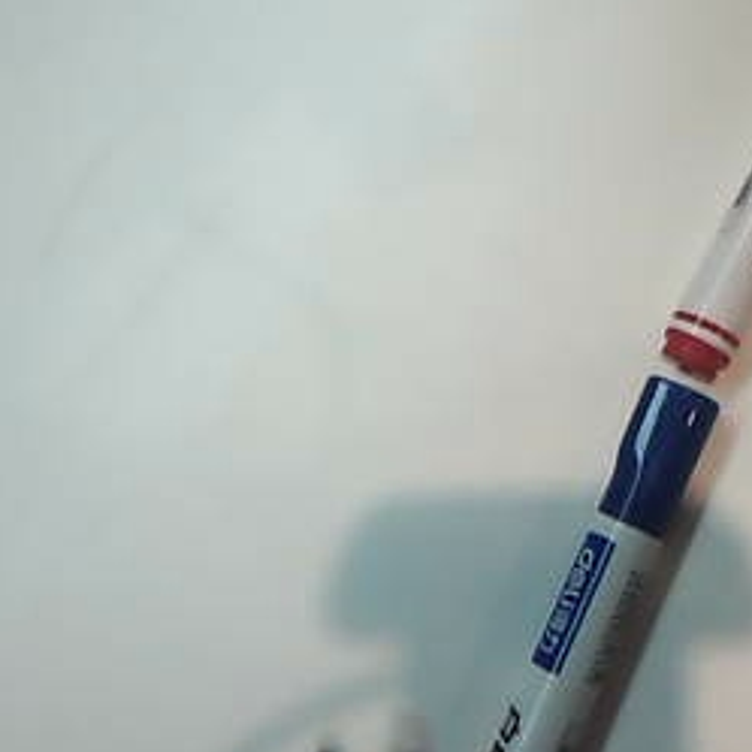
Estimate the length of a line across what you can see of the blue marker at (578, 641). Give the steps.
True span ≈ 1.8 cm
Edges: (540, 625), (621, 660)
Span in the image = √((621 − 540)² + (660 − 625)²) = 88 px
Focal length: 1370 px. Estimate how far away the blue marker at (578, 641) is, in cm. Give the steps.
Distance from the camera = focal length × true span ÷ span in the image = 1370 × 1.8 ÷ 88 = 28.0 cm
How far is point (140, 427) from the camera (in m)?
0.317
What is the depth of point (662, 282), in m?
0.303
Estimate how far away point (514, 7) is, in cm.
32.8
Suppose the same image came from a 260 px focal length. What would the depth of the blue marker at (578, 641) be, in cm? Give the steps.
Distance from the camera = focal length × true span ÷ span in the image = 260 × 1.8 ÷ 88 = 5.3 cm
